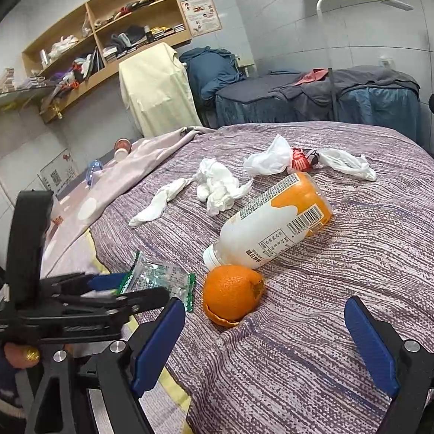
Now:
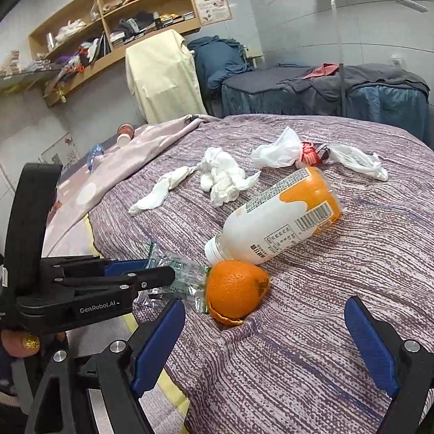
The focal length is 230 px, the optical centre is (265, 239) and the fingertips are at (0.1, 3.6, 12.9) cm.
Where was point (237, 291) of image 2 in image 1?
[232, 293]
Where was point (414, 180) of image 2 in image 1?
[403, 178]
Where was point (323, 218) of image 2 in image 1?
[314, 220]
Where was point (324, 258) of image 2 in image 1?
[317, 259]
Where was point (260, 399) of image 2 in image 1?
[258, 394]
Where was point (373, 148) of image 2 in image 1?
[362, 149]
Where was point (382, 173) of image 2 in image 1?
[370, 174]
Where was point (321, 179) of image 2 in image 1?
[310, 183]
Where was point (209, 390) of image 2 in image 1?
[209, 387]
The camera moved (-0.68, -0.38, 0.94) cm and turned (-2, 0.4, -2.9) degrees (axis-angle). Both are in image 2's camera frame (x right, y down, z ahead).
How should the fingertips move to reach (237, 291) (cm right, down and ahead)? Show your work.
Same point in image 1: (232, 293)
Lens distortion: small
Corrected for the turn = (232, 293) rotated by (2, -0.4, 2.9) degrees = (228, 283)
Parallax in x = 228 - 237 = -9 px, too small to triangulate
Depth ≈ 18.8 cm
Right of the camera = (x - centre x) · depth / focal length = (237 - 265) · 18.8 / 230 = -2.3 cm
Down from the camera = (y - centre y) · depth / focal length = (291 - 239) · 18.8 / 230 = 4.3 cm
Offset = (right, down, depth) - fingertips = (-2.3, 4.3, 18.8) - (0.1, 3.6, 12.9) = (-2.4, 0.7, 5.9) cm
Between the fingers? no
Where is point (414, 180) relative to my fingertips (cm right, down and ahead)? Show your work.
Same point in image 1: (403, 178)
Lens distortion: too large to triangulate
Depth ≈ 19.8 cm
Right of the camera ≈ 15.6 cm
Down from the camera ≈ -6.2 cm
Offset = (right, down, depth) - fingertips = (15.6, -6.2, 19.8) - (0.1, 3.6, 12.9) = (15.5, -9.8, 6.9) cm
Between the fingers? no
